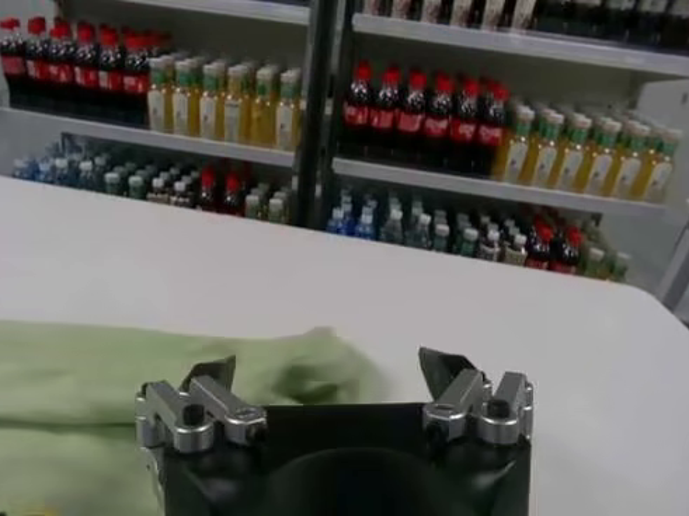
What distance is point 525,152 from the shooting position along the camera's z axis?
1241mm

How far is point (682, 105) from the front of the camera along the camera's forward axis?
1.28m

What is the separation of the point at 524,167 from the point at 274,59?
834 millimetres

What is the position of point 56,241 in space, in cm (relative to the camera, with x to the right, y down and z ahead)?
(-30.6, -1.7, 46.9)

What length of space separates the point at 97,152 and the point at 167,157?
0.724 ft

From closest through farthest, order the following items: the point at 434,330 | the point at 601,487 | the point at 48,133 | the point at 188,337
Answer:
the point at 601,487, the point at 188,337, the point at 434,330, the point at 48,133

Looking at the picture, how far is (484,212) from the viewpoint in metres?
1.50

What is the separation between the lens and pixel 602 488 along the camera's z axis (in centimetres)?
30.5

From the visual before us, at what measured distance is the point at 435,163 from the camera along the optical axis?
1.28m

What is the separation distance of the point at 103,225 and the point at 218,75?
2.816 ft

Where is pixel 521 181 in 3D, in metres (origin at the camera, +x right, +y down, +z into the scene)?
(0.478, -0.207, 1.274)

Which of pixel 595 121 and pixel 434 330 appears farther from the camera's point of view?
pixel 595 121

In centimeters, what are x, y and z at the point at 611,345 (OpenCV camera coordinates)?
(25.7, 8.5, 45.6)

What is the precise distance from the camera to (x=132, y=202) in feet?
1.90

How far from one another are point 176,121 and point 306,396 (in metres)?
1.15

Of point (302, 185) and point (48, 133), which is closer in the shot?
point (302, 185)

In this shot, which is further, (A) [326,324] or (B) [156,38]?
(B) [156,38]

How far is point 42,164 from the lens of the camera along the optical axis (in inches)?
52.11

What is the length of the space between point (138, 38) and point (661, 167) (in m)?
1.43

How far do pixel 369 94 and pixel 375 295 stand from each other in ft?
2.91

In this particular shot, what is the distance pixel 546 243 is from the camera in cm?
130.5

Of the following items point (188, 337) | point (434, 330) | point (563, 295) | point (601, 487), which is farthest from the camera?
point (563, 295)

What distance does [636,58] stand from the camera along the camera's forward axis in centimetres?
112.7
